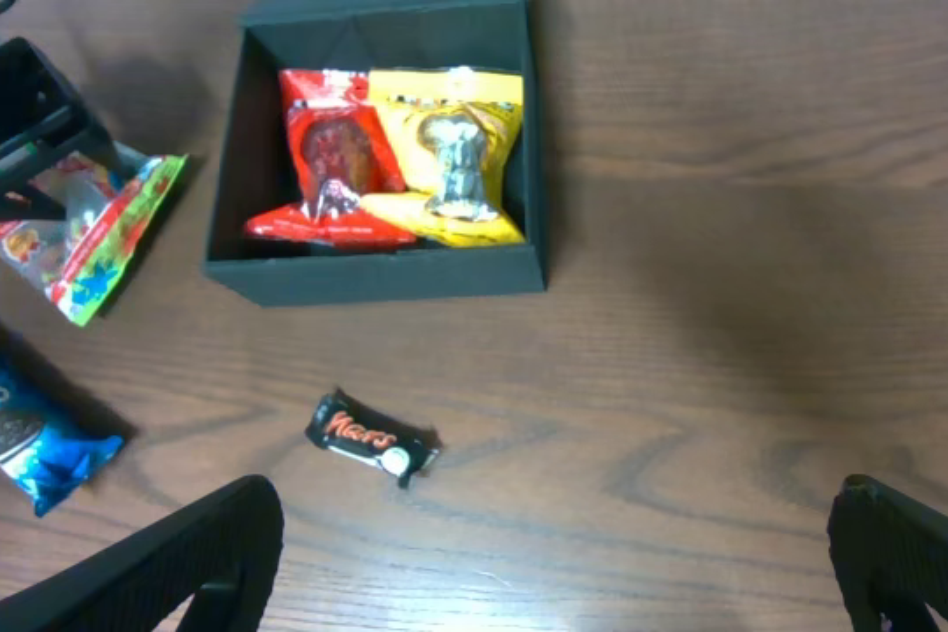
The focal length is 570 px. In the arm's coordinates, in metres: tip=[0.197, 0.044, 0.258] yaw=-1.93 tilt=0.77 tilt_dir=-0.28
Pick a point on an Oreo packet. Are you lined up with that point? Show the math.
Oreo packet: at (51, 457)
Where the gripper would land if lowered vertically: (584, 514)
Error right in the picture ~ -0.326 m
Error up in the picture ~ 0.030 m
Picture right, in the arm's axes = (cos(yaw), sin(yaw)) = (cos(-1.93), sin(-1.93)) = (-0.352, -0.936)
Picture up, in the arm's axes = (-sin(yaw), cos(yaw)) = (0.936, -0.352)
Move = error right * picture right + error up * picture up = -0.326 * (-0.352, -0.936) + 0.030 * (0.936, -0.352) = (0.143, 0.295) m
Goal = tip + move = (0.197, 0.044) + (0.143, 0.295) = (0.340, 0.339) m
Length of the move = sqrt(0.143**2 + 0.295**2) = 0.328 m
Lined up (within 0.02 m)? 0.328 >= 0.02, so no
